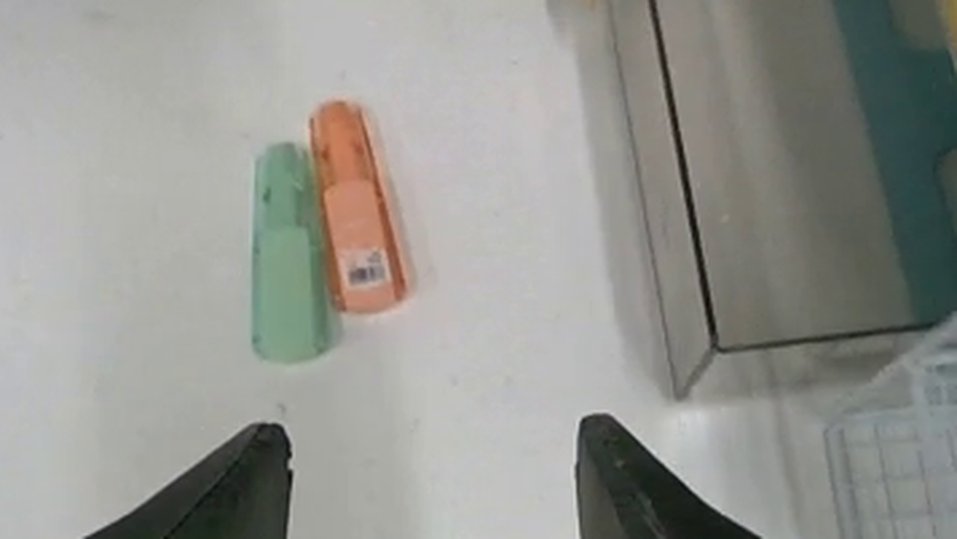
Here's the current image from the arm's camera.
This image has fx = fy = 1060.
Given the fingertips' 0.5 m straight-line range, does the green highlighter seen at (293, 312) lie out of range? Reply YES or NO. Answer: NO
Please indicate whether the gripper jaws are to the right or left of the orange highlighter seen at (365, 261) in the image. Answer: Right
Would a 0.1 m advance of the gripper leave its fingertips short of the spot where they're even with the orange highlighter seen at (365, 261)? Reply YES or NO. Answer: YES
